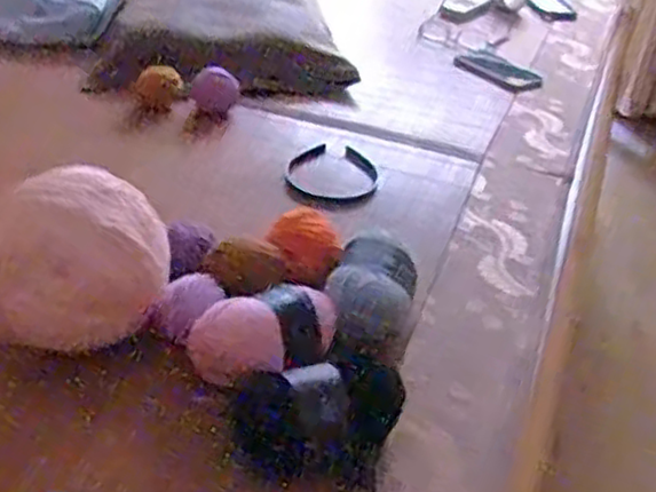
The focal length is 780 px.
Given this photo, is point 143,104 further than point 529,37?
No

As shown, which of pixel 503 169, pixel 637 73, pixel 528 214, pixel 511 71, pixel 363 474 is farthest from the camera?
pixel 637 73

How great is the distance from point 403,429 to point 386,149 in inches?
19.75

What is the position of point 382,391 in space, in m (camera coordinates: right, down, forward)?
(0.043, 0.115, 0.617)

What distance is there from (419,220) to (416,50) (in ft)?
1.812

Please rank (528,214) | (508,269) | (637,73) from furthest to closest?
(637,73), (528,214), (508,269)

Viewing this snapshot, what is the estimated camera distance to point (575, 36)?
4.830ft

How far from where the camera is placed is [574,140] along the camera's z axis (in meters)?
1.111

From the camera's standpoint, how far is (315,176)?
3.217 ft

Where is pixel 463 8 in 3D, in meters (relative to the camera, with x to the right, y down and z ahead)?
(0.267, -0.469, 1.552)

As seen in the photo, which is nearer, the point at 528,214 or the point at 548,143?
the point at 528,214

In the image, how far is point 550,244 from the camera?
881mm

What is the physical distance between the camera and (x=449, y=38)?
1.427m

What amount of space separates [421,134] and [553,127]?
203 mm

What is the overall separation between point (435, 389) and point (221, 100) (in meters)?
0.600

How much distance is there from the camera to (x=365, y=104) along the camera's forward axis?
1148 mm

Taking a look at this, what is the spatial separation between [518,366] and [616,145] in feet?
4.188

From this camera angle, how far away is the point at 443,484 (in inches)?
22.37

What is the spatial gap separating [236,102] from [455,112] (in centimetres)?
32.4

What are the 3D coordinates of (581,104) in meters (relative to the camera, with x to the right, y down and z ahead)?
(0.393, -0.220, 1.225)

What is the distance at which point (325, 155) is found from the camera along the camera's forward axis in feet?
3.338

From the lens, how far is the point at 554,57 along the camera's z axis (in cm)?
136.9

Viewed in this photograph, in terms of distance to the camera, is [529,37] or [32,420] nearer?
[32,420]
